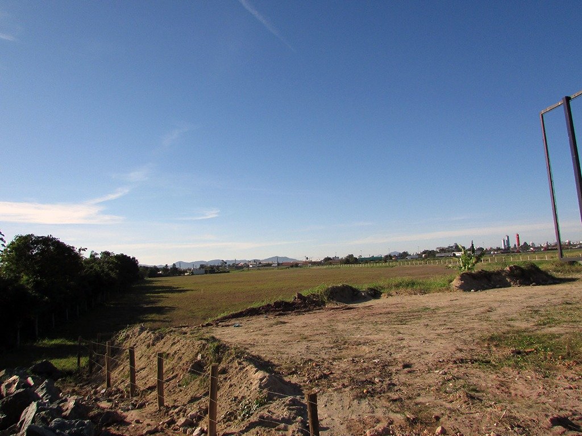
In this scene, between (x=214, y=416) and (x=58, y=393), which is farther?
(x=58, y=393)

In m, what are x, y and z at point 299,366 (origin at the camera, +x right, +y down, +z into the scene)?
(0.23, 4.15, 10.70)

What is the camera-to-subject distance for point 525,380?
8375 mm

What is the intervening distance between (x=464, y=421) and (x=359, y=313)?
14.7m

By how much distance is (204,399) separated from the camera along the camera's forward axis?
8.88 metres

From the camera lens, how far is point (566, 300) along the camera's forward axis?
20953mm

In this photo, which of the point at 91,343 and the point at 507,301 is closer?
the point at 91,343

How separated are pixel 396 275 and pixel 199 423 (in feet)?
194

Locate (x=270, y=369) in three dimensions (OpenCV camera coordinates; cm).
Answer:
(-54, 393, 993)

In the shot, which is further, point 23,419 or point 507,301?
point 507,301

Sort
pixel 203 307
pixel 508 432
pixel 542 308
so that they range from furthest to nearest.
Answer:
1. pixel 203 307
2. pixel 542 308
3. pixel 508 432

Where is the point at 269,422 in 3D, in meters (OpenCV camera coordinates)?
(-0.39, 3.72, 6.96)

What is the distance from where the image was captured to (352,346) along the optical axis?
12.9m

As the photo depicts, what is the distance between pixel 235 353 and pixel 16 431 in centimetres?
494

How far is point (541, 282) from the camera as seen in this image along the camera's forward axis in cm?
3075

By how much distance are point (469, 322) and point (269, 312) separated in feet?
39.4

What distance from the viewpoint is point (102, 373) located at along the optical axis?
13633 millimetres

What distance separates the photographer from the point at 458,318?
55.9 ft

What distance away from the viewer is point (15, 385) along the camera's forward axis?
32.1 ft

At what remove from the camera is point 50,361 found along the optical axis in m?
16.3

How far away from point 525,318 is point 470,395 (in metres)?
10.3

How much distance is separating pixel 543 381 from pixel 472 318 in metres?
8.87

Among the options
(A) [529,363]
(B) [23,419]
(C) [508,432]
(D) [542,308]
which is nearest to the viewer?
(C) [508,432]
